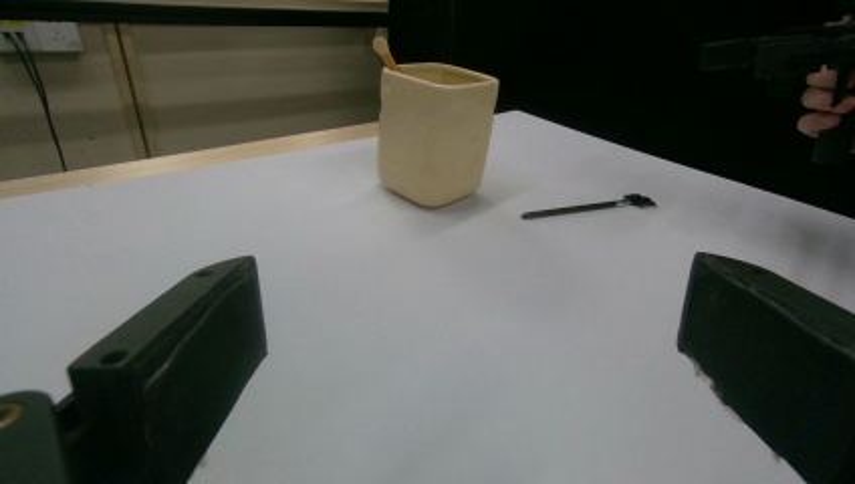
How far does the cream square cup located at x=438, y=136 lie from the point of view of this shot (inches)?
13.9

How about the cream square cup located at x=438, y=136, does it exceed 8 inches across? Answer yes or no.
No.

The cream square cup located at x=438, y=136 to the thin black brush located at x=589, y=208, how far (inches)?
7.0

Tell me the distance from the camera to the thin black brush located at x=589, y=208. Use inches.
16.9

